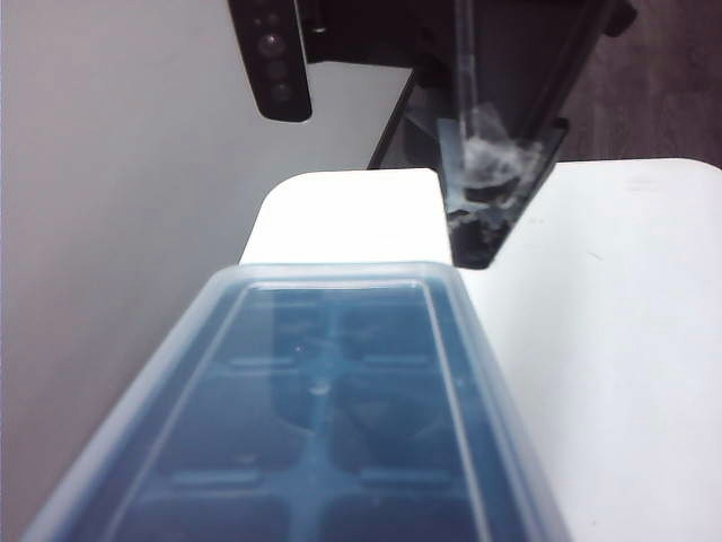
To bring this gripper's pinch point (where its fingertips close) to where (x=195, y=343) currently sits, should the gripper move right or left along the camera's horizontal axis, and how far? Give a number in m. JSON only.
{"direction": "left", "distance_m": 0.038}

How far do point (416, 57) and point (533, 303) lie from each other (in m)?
0.265

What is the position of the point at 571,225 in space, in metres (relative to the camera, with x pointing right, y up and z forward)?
(0.176, 0.041, 0.450)

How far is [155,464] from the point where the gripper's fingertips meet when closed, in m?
0.045

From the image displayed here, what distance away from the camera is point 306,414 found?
5.07 inches

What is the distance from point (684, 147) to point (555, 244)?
1.238 m

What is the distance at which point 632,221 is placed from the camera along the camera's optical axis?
435 millimetres

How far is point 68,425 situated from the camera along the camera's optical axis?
0.690 m

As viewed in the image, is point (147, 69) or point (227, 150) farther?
point (227, 150)

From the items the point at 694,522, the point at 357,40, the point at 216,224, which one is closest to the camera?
the point at 357,40

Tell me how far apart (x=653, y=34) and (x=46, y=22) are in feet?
6.285

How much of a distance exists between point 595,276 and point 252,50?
32.1 centimetres

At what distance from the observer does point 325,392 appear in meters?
0.134

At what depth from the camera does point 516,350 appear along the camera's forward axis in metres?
0.379

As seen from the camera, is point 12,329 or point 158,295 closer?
point 12,329

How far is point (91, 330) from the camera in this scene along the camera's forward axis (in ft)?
2.353

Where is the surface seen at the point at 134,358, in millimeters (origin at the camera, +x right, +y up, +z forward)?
(-364, -133, 794)

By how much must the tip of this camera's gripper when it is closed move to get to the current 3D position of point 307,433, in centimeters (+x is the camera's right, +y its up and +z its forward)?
(-0.6, -0.1, 3.0)

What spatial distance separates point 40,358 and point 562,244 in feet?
2.065

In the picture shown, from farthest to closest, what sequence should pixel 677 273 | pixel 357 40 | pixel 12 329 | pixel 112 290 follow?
pixel 112 290 > pixel 12 329 > pixel 677 273 > pixel 357 40

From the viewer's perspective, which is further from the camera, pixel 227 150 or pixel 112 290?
pixel 227 150

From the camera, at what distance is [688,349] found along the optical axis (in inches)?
13.66

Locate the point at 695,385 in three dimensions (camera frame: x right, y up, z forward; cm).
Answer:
(20.8, -7.3, 33.0)

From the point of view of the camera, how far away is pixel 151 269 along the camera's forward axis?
2.678ft

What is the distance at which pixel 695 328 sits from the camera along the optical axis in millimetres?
356

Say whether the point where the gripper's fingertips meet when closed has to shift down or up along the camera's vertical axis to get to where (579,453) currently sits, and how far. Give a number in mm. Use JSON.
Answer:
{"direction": "down", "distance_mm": 74}

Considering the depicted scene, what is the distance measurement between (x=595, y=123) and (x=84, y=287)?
1.456 m
